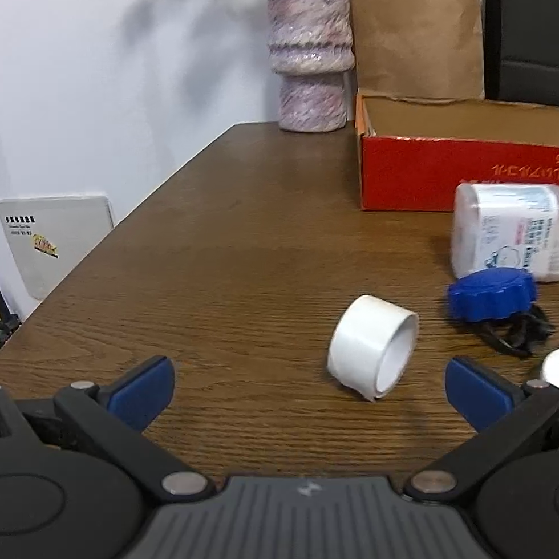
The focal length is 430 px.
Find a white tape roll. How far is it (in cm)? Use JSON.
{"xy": [373, 354], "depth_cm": 18.1}
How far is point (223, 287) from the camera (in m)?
0.297
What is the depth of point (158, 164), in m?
0.846
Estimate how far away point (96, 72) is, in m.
0.757
